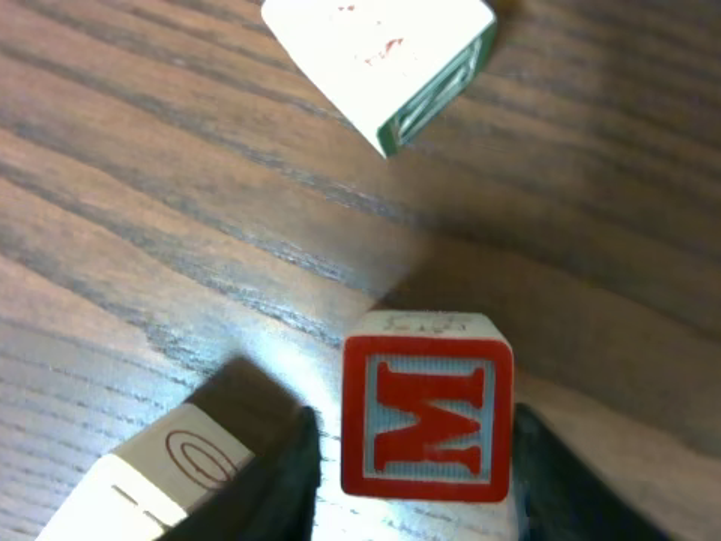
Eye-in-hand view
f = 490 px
claw tip to the red block at column 428, row 359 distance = 0.023 meters.
end effector lateral offset to the white block at column 388, row 53 = Left by 0.003 meters.
EE-frame vertical error the white block at column 388, row 53 = Up by 0.070 meters.
forward fingertip travel left to the white block at column 388, row 53 = 0.018 meters.
